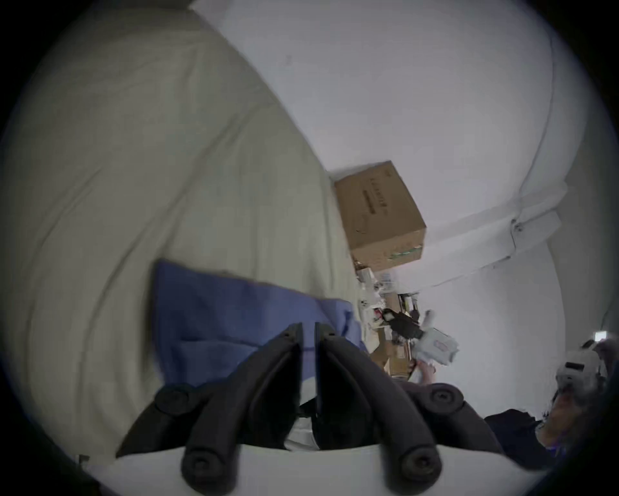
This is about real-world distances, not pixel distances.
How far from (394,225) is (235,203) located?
0.968 metres

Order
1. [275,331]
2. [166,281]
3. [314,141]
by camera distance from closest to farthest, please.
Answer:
1. [166,281]
2. [275,331]
3. [314,141]

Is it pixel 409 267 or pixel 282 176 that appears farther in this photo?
pixel 409 267

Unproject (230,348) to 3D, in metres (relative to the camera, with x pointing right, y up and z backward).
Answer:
(-0.096, -0.121, -0.188)

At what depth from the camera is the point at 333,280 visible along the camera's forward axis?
619 millimetres

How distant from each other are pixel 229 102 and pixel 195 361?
542mm

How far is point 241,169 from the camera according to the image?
0.328 meters

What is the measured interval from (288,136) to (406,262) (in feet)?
4.043

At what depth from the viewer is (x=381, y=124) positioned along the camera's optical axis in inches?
36.57

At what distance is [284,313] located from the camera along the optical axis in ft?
1.022

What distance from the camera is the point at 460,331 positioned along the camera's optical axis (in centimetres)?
229.0

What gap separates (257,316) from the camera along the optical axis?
0.250m

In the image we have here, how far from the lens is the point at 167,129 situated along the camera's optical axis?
0.177 metres

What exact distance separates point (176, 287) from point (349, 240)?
3.420 ft

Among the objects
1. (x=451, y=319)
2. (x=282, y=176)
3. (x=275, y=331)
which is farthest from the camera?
(x=451, y=319)

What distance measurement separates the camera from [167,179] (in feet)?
0.577

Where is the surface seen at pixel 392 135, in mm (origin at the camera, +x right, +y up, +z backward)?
(548, 757, -993)

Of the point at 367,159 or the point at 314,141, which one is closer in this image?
the point at 314,141

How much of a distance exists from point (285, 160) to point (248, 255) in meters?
0.414

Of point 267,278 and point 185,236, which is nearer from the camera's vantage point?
point 185,236

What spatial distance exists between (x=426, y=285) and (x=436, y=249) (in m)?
1.117

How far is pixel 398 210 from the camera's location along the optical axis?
104.4 centimetres

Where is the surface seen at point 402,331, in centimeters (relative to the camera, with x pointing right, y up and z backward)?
(22.8, -20.4, -38.8)
